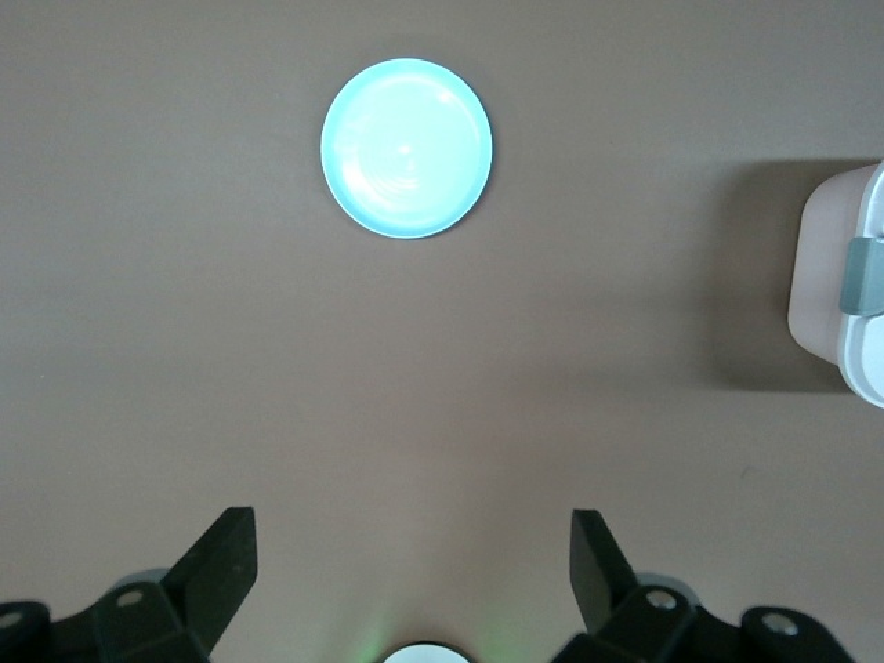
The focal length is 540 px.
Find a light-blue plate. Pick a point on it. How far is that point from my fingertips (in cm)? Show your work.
Where the fingertips would meet: pixel (412, 539), depth ≈ 16.4 cm
Light-blue plate: pixel (406, 131), depth ≈ 57.9 cm
Ahead = object depth − fingertip depth = 57.9 − 16.4 = 41.5 cm
Right of the fingertips ≈ -3.3 cm
Down from the fingertips ≈ -28.5 cm
Total distance = √(ahead² + right² + down²) = √(41.5² + (-3.3)² + (-28.5)²) = 50.5 cm
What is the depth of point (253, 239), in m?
0.620
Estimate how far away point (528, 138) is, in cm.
58.1
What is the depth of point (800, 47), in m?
0.548
